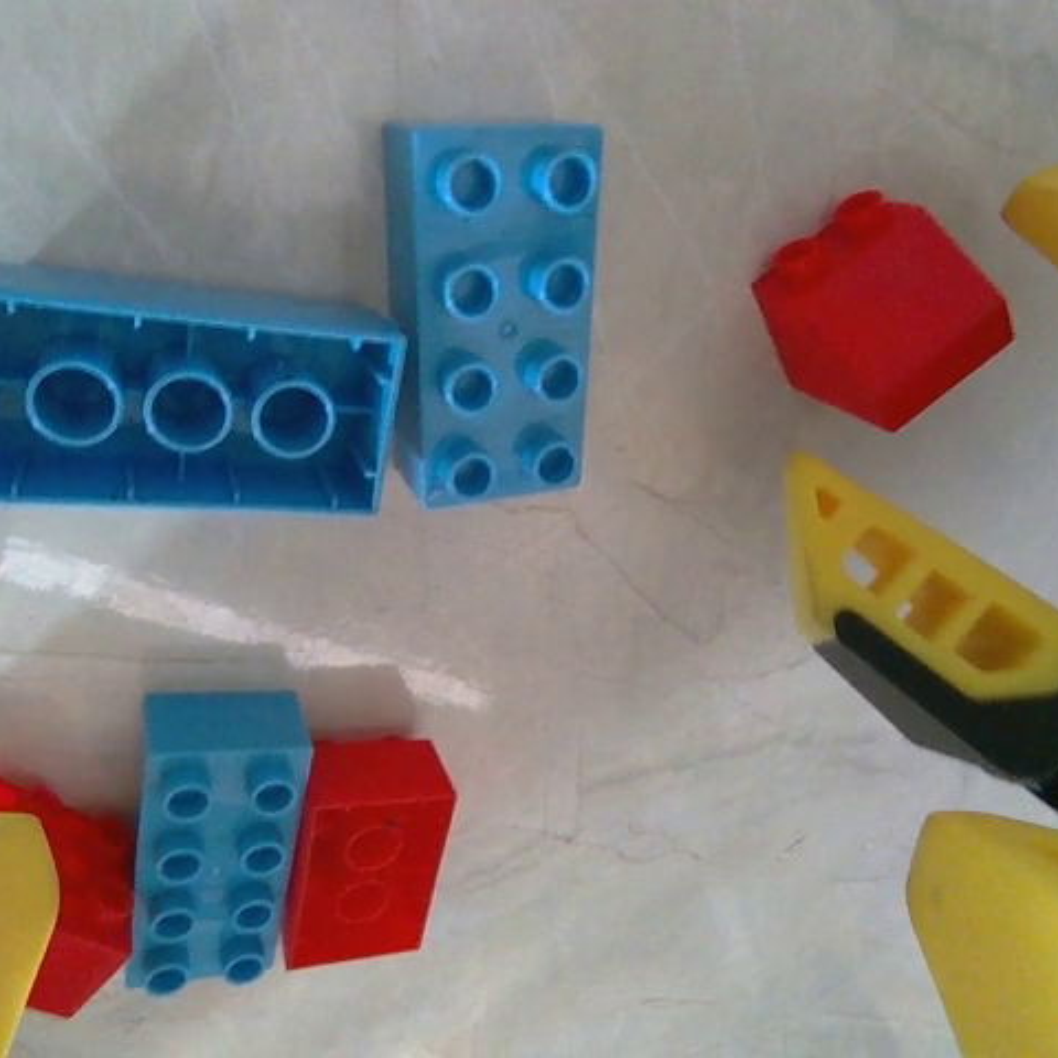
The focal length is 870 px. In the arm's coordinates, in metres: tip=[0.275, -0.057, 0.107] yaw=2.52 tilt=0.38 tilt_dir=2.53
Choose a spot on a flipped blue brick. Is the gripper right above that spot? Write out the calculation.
Flipped blue brick: at (168, 419)
Going straight down, the gripper lands at: (303, 522)
Offset right in the picture ≈ -0.022 m
Offset up in the picture ≈ 0.031 m
Picture right, in the arm's axes = (cos(yaw), sin(yaw)) = (cos(2.52), sin(2.52)) = (-0.813, 0.582)
Picture up, in the arm's axes = (-sin(yaw), cos(yaw)) = (-0.582, -0.813)
Move = offset right × picture right + offset up × picture up = -0.022 × (-0.813, 0.582) + 0.031 × (-0.582, -0.813) = (0.000, -0.038) m
Goal = tip + move = (0.275, -0.057) + (0.000, -0.038) = (0.275, -0.095) m
Length of the move = √(0.000² + (-0.038)²) = 0.038 m
Lined up (within 0.02 m)? 0.038 ≥ 0.02, so no
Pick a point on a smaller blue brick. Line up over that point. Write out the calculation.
Smaller blue brick: at (221, 869)
Going straight down, the gripper lands at: (303, 522)
Offset right in the picture ≈ -0.027 m
Offset up in the picture ≈ -0.066 m
Picture right, in the arm's axes = (cos(yaw), sin(yaw)) = (cos(2.52), sin(2.52)) = (-0.813, 0.582)
Picture up, in the arm's axes = (-sin(yaw), cos(yaw)) = (-0.582, -0.813)
Move = offset right × picture right + offset up × picture up = -0.027 × (-0.813, 0.582) + (-0.066) × (-0.582, -0.813) = (0.060, 0.038) m
Goal = tip + move = (0.275, -0.057) + (0.060, 0.038) = (0.335, -0.019) m
Length of the move = √(0.060² + 0.038²) = 0.071 m
Lined up to begin with (within 0.02 m)? 0.071 ≥ 0.02, so no
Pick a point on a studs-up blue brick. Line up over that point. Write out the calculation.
Studs-up blue brick: at (499, 311)
Going straight down, the gripper lands at: (303, 522)
Offset right in the picture ≈ 0.032 m
Offset up in the picture ≈ 0.043 m
Picture right, in the arm's axes = (cos(yaw), sin(yaw)) = (cos(2.52), sin(2.52)) = (-0.813, 0.582)
Picture up, in the arm's axes = (-sin(yaw), cos(yaw)) = (-0.582, -0.813)
Move = offset right × picture right + offset up × picture up = 0.032 × (-0.813, 0.582) + 0.043 × (-0.582, -0.813) = (-0.051, -0.016) m
Goal = tip + move = (0.275, -0.057) + (-0.051, -0.016) = (0.224, -0.073) m
Length of the move = √((-0.051)² + (-0.016)²) = 0.053 m
Lined up to begin with (within 0.02 m)? 0.053 ≥ 0.02, so no
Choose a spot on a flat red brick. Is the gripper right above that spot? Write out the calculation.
Flat red brick: at (366, 849)
Going straight down, the gripper lands at: (303, 522)
Offset right in the picture ≈ 0.003 m
Offset up in the picture ≈ -0.069 m
Picture right, in the arm's axes = (cos(yaw), sin(yaw)) = (cos(2.52), sin(2.52)) = (-0.813, 0.582)
Picture up, in the arm's axes = (-sin(yaw), cos(yaw)) = (-0.582, -0.813)
Move = offset right × picture right + offset up × picture up = 0.003 × (-0.813, 0.582) + (-0.069) × (-0.582, -0.813) = (0.038, 0.058) m
Goal = tip + move = (0.275, -0.057) + (0.038, 0.058) = (0.313, 0.001) m
Length of the move = √(0.038² + 0.058²) = 0.069 m
Lined up (within 0.02 m)? 0.069 ≥ 0.02, so no
